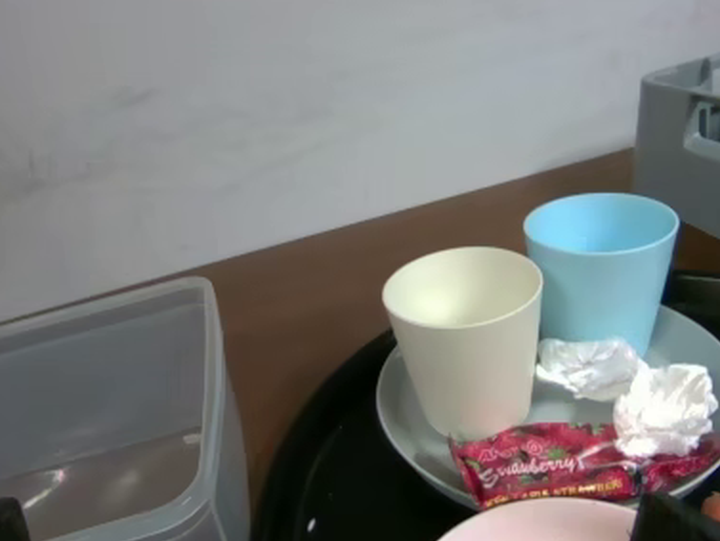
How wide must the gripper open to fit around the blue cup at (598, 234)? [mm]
68 mm.

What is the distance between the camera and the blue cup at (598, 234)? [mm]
356 mm.

